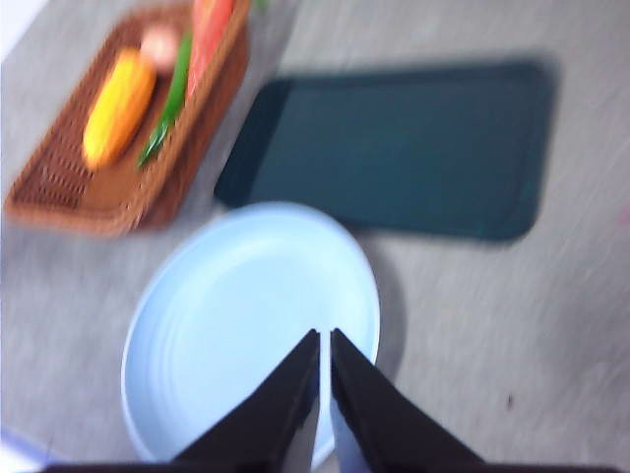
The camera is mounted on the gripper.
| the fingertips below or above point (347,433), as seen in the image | Above |
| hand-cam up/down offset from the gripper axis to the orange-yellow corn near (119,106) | Up: 28 mm |
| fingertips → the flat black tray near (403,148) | 251 mm |
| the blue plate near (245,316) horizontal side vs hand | Left |
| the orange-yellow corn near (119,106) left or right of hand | Left |
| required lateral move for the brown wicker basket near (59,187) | Left |
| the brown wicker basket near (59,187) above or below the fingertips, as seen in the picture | Above |
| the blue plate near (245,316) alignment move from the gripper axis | Left: 59 mm, down: 107 mm |
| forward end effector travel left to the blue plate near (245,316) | 186 mm |
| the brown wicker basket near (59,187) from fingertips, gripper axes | Left: 275 mm, down: 51 mm, forward: 349 mm |
